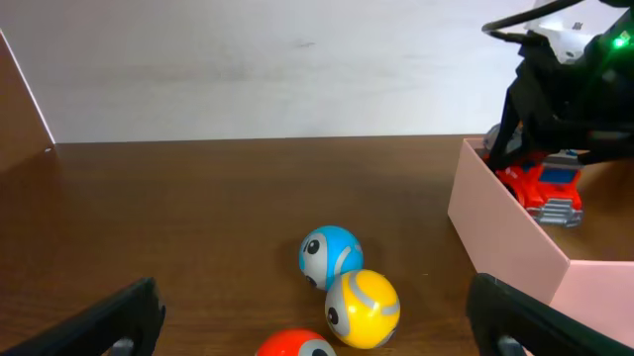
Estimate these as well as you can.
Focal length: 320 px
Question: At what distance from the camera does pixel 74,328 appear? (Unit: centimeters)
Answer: 6cm

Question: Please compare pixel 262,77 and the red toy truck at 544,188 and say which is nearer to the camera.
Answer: The red toy truck at 544,188

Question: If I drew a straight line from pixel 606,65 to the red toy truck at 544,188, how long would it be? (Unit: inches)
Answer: 5in

